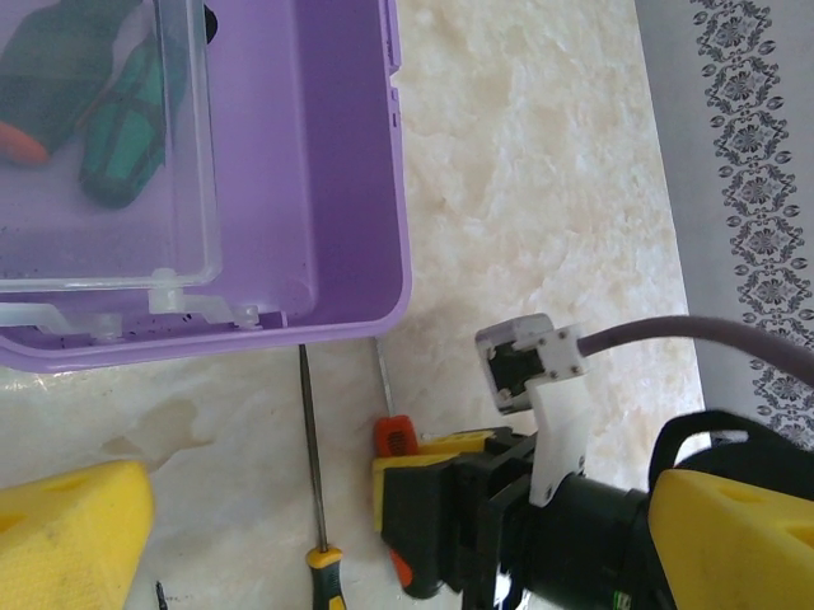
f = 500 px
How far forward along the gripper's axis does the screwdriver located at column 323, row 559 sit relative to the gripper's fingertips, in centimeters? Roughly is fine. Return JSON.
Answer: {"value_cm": 10}
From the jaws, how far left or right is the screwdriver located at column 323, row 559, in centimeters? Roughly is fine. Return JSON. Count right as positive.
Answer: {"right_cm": -4}
